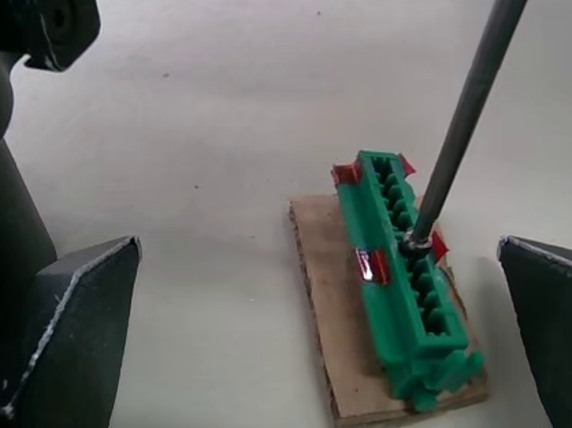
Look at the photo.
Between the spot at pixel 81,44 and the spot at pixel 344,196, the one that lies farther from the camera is the spot at pixel 344,196.
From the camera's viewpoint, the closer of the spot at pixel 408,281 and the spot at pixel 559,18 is the spot at pixel 408,281.
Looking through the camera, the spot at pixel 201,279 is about 10 centimeters away.
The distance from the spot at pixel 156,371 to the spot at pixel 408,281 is 4 centimeters.
